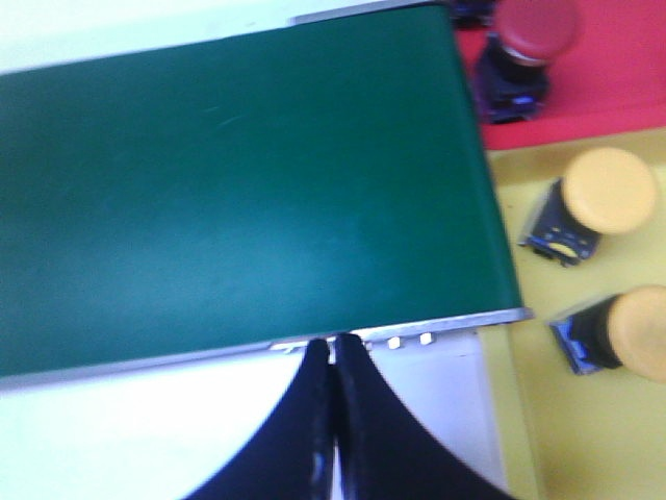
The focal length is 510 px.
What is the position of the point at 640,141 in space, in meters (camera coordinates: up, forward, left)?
(0.052, 0.278, -0.167)

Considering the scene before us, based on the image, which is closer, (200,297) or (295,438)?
(295,438)

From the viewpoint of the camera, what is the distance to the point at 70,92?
24.5 cm

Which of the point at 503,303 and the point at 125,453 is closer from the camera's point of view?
the point at 503,303

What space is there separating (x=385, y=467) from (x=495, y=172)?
24.6 cm

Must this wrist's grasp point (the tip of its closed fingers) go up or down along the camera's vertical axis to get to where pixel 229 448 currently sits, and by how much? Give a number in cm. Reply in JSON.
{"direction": "down", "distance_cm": 7.9}

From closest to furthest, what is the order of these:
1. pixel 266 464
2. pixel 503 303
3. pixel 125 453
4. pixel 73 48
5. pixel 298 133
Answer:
pixel 266 464 < pixel 503 303 < pixel 298 133 < pixel 125 453 < pixel 73 48

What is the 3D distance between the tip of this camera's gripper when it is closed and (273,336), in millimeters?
103

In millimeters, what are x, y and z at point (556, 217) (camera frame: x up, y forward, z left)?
(10, 252, -111)

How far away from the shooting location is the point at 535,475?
0.787 ft

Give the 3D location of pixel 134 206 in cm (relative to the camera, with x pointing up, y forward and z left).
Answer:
(1.4, 23.2, 8.8)

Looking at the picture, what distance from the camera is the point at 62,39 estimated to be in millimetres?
337

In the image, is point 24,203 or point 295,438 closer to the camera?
point 295,438

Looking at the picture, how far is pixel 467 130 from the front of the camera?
234 millimetres

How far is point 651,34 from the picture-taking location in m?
0.31

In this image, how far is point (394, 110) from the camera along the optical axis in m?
0.24

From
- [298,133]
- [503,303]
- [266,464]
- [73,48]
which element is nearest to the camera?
[266,464]

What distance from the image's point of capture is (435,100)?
238mm

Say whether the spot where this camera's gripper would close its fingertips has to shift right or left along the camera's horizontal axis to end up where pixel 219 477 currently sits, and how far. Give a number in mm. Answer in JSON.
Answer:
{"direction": "left", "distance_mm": 17}

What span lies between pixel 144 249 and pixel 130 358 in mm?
47

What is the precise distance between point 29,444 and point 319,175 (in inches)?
8.53

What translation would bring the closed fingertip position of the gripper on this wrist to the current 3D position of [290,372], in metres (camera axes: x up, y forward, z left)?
(-0.042, 0.164, 0.024)

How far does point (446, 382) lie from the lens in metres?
0.28

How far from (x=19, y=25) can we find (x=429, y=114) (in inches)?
11.21

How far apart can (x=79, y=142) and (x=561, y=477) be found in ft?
0.94

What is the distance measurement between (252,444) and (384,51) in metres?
0.21

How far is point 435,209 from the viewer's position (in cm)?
22.6
